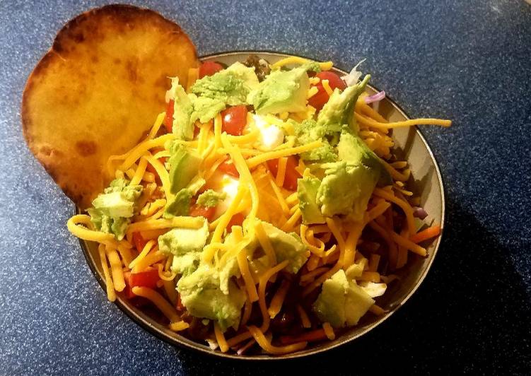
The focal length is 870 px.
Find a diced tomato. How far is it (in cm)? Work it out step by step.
Location: (322, 92)
Opposite edges: (312, 106), (336, 74)
Size in the image = √((336 - 312)² + (106 - 74)²) = 40 px
True size ≈ 1.9 cm
Distance = focal length · true size / size in the image = 870 · 1.9 / 40 = 41.3 cm
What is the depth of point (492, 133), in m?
0.48
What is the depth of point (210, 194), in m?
0.37
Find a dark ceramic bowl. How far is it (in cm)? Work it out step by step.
Location: (394, 292)
Opposite edges: (146, 329), (440, 179)
Size in the image = √((440 - 146)² + (329 - 179)²) = 330 px
True size ≈ 14.9 cm
Distance = focal length · true size / size in the image = 870 · 14.9 / 330 = 39.3 cm
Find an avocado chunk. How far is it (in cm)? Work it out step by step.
Location: (211, 297)
Opposite edges: (182, 276), (239, 316)
Size in the image = √((239 - 182)² + (316 - 276)²) = 70 px
True size ≈ 2.9 cm
Distance = focal length · true size / size in the image = 870 · 2.9 / 70 = 36.0 cm
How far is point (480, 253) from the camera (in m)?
0.44
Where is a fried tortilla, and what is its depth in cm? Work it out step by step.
Location: (100, 92)
Opposite edges: (48, 172), (154, 12)
Size in the image = √((154 - 48)² + (172 - 12)²) = 192 px
True size ≈ 8.8 cm
Distance = focal length · true size / size in the image = 870 · 8.8 / 192 = 39.9 cm
